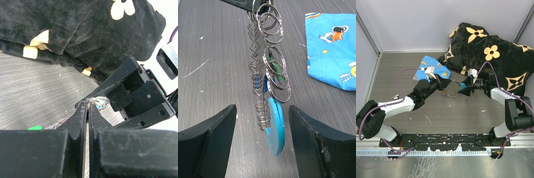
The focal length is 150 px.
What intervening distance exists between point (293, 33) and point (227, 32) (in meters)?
0.193

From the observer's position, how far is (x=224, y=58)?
1.234ft

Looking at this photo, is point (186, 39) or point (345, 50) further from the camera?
point (186, 39)

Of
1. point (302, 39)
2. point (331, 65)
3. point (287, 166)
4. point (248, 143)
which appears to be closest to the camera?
point (287, 166)

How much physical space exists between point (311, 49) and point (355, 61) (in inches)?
3.96

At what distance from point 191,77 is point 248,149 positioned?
0.225 meters

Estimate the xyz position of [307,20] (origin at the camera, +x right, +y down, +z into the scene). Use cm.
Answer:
(11.7, -19.6, 41.8)

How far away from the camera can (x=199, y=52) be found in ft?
1.299

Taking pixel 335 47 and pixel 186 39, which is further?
pixel 186 39

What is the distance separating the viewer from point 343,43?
0.342 m

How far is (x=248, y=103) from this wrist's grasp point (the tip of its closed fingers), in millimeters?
158

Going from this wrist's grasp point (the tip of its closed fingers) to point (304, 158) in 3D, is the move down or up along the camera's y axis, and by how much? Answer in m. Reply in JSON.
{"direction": "down", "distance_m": 0.025}

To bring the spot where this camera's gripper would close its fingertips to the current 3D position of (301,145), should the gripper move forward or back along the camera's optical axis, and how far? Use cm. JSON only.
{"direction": "back", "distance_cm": 4.9}

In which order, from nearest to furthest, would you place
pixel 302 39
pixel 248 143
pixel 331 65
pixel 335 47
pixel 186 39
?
pixel 248 143
pixel 331 65
pixel 335 47
pixel 302 39
pixel 186 39

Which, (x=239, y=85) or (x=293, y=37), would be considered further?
(x=293, y=37)

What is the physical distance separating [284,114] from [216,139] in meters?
0.208

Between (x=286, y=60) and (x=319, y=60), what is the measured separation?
2.94 inches

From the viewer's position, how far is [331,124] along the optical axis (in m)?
0.265

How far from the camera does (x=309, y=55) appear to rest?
13.36 inches

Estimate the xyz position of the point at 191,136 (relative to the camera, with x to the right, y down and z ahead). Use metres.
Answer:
(-0.036, 0.023, 0.068)

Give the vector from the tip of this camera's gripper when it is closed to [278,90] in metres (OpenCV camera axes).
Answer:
(0.029, -0.016, 0.163)

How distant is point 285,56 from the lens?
1.178ft

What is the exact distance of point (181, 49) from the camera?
0.410 meters

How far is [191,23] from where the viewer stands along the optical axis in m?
0.471

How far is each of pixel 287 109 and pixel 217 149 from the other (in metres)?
0.212

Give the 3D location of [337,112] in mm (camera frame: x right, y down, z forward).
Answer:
(134, 44, 277)

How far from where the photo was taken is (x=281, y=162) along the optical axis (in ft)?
0.790
